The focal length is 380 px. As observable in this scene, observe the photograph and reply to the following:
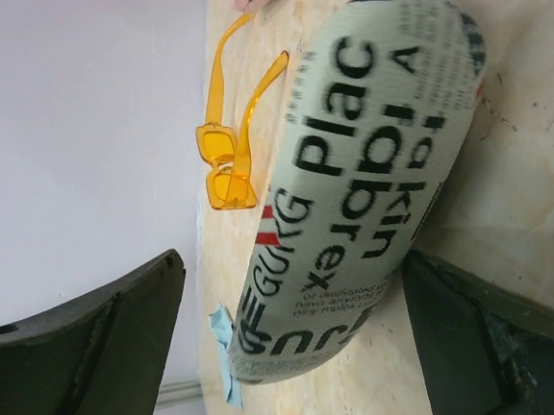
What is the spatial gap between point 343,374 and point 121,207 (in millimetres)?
585

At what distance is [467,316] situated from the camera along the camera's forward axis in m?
0.090

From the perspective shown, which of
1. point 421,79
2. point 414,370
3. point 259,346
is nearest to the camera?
point 421,79

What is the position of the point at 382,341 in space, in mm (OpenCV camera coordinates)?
(51, 65, 180)

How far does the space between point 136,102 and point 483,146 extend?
0.628 metres

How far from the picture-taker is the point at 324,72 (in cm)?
8.5

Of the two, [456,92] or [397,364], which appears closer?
[456,92]

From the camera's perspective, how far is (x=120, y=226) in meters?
0.704

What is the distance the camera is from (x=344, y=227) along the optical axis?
0.109 metres

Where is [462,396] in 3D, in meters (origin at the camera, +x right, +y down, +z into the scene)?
(0.048, 0.049, 0.094)

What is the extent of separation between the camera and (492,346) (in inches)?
3.09

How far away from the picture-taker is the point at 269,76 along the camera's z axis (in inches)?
11.54

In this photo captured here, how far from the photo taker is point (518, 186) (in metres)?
0.111

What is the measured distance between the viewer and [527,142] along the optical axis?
0.355 ft

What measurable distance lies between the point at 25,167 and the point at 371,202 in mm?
685

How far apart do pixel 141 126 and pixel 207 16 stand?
0.214 metres

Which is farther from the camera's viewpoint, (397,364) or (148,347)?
(397,364)

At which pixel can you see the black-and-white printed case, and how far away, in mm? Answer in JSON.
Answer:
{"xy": [363, 173], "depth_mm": 98}
